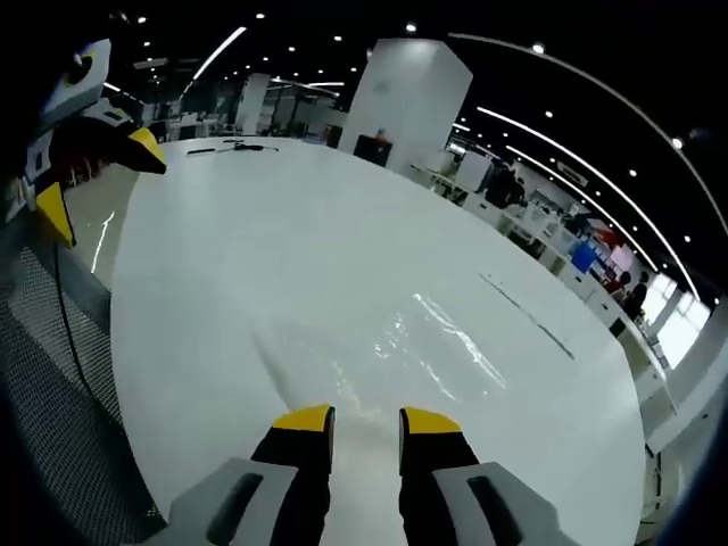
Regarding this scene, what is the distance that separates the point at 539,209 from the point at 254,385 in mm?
2428

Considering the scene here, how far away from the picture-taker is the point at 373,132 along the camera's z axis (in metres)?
2.330

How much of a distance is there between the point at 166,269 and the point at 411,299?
0.320 metres

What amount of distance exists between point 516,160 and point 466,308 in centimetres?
562.6

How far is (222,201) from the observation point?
382 millimetres

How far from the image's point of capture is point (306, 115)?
3.928 m

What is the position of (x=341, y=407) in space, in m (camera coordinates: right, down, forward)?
(-0.018, 0.091, 0.176)

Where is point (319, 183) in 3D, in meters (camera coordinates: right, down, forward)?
(-0.131, -0.313, 0.633)

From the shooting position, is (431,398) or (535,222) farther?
(535,222)

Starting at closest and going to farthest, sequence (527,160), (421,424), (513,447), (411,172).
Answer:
(421,424) < (513,447) < (411,172) < (527,160)

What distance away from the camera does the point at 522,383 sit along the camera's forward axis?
25.4 cm

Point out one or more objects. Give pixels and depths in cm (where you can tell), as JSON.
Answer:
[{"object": "white table", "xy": [262, 238], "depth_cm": 32.5}, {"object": "dark cable", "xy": [233, 146]}, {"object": "clear plastic zip bag", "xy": [387, 347]}]

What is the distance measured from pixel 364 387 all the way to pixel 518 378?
21.7cm

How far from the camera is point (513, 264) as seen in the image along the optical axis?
65.1 cm

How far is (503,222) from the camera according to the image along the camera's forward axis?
2017 mm

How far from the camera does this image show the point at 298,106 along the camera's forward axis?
387.1 centimetres

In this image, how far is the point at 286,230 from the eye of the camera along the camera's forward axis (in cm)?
36.3

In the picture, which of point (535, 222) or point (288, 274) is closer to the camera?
point (288, 274)
